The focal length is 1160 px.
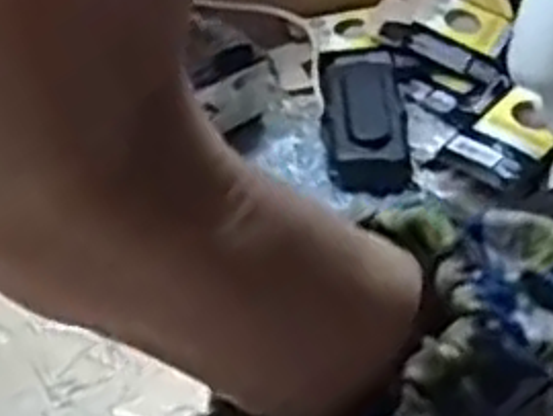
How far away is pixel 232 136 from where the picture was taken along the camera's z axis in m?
0.741

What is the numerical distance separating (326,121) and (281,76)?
2.66 inches

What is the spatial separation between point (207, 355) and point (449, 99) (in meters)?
0.550

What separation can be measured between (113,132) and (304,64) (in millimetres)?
614

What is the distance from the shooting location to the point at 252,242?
19.0cm

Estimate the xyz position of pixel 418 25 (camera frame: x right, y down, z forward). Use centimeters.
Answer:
(9.6, -12.3, 76.9)

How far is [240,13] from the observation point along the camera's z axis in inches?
30.70

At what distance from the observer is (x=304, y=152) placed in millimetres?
709

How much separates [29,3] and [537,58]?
0.523 m

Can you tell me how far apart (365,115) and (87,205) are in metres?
0.560

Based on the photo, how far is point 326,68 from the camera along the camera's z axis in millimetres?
759

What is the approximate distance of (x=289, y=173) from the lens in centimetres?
69.6

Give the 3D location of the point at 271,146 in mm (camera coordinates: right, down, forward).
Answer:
(-3, -39, 720)

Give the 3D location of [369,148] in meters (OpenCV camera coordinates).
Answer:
(0.057, -0.036, 0.698)

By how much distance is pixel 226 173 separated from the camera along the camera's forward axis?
18.6 centimetres

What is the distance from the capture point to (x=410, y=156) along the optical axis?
0.690 m

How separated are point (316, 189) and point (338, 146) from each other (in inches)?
1.38

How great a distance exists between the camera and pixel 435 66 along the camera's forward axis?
749 millimetres
